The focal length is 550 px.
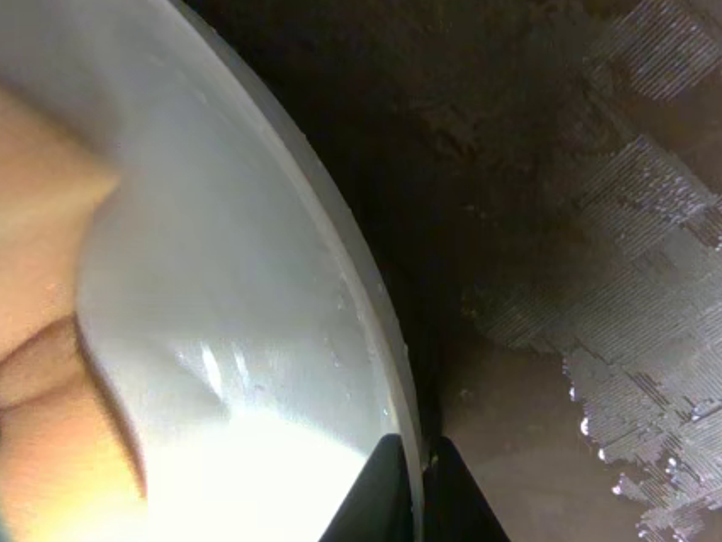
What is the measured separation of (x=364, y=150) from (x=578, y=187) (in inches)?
1.30

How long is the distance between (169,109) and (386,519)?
76 mm

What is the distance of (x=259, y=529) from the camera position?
0.129 m

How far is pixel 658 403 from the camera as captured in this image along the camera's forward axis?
8.1cm

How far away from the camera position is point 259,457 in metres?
0.122

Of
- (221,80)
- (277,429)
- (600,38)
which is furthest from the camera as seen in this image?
(277,429)

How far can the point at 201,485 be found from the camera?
133 mm

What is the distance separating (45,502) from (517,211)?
0.143 m

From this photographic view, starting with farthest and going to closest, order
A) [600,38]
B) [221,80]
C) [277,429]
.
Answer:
[277,429] > [221,80] > [600,38]

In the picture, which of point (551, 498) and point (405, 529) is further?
point (551, 498)

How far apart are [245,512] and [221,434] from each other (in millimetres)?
20

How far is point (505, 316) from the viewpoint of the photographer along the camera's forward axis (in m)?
0.087

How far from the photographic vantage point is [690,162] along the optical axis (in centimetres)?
6.8

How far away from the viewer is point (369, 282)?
92 millimetres

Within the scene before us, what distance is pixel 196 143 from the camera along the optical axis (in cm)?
9.9

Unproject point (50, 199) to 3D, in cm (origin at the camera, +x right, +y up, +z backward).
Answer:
(-6.4, 1.5, -12.0)

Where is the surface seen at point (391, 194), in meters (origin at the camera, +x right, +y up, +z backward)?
(0.005, 0.012, -0.087)

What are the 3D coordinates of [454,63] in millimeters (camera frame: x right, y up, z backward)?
(13, 29, -76)

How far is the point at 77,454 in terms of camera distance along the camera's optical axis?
0.142 metres

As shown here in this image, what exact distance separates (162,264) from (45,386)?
2.03 inches

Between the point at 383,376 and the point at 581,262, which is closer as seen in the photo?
the point at 581,262

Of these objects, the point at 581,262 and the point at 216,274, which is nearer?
the point at 581,262

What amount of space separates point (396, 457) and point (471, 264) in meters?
0.032
